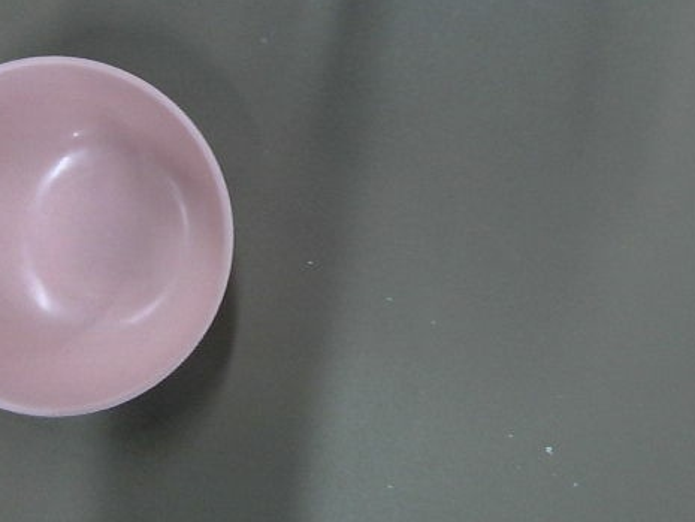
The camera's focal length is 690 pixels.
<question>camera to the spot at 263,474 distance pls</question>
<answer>about 0.318 metres</answer>
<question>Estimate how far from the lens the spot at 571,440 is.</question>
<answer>about 0.312 metres</answer>
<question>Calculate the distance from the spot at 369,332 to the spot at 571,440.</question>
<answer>about 0.102 metres</answer>
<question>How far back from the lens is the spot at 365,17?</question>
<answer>about 0.305 metres</answer>
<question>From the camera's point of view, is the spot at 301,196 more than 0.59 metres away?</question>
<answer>no</answer>
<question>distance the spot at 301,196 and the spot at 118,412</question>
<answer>about 0.128 metres</answer>
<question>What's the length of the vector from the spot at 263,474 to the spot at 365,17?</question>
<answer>about 0.211 metres</answer>
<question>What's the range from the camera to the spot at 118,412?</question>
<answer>about 0.321 metres</answer>
